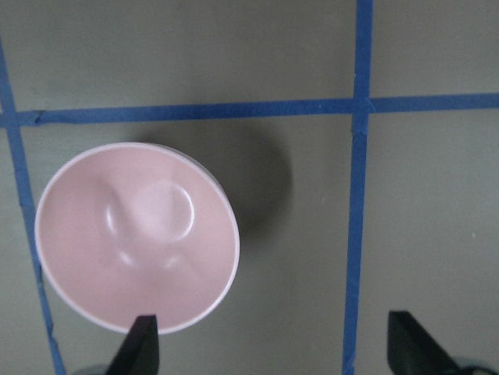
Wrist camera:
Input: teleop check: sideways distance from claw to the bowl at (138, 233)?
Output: 8.7 centimeters left.
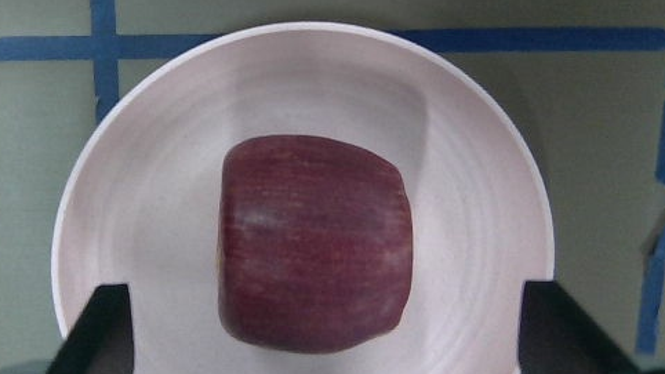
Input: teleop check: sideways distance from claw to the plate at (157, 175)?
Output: 6.2 centimeters left.
